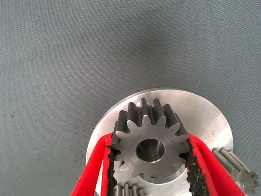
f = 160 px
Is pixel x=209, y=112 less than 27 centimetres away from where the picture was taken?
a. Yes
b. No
a.
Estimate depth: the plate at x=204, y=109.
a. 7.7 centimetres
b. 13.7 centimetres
b.
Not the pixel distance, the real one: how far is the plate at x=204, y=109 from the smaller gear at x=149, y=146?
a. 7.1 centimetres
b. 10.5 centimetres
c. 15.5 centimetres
a.
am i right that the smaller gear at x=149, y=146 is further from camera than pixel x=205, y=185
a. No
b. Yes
b.
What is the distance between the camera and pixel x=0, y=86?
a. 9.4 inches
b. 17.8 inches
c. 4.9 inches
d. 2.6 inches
c.
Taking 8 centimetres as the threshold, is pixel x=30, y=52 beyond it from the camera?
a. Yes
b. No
a.
